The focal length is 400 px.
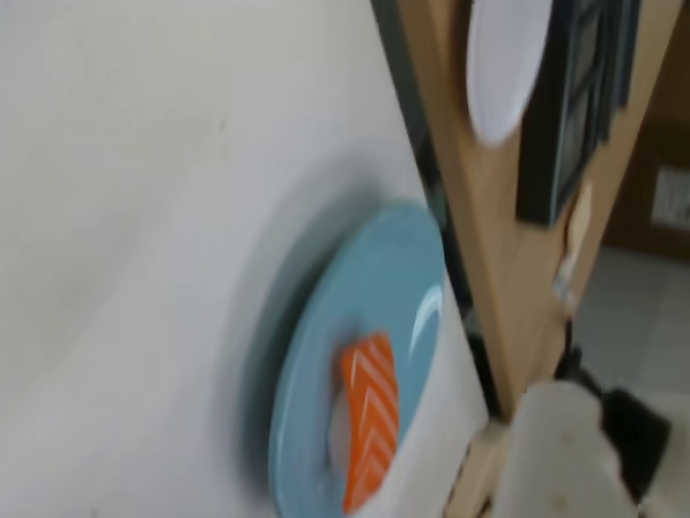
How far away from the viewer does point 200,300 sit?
0.416 ft

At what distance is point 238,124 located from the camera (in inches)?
4.97

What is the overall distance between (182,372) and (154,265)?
38mm

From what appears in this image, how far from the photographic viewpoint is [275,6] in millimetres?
129

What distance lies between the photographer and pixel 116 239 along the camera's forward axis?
0.333 feet

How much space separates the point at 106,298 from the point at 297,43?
0.102 metres

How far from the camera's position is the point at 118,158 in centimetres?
9.9

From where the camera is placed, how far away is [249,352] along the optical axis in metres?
0.148

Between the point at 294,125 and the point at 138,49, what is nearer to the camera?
the point at 138,49

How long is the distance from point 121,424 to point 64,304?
1.67 inches

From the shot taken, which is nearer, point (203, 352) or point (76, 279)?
point (76, 279)

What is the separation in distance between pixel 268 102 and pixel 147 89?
0.136 ft

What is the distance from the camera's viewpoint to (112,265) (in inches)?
4.02

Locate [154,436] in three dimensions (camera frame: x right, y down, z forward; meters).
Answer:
(-0.061, 0.057, 0.121)

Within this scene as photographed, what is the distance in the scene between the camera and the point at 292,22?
0.446ft

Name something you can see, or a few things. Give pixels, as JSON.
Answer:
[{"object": "dish", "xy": [371, 287]}]

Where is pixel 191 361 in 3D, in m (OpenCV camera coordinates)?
(-0.051, 0.034, 0.128)
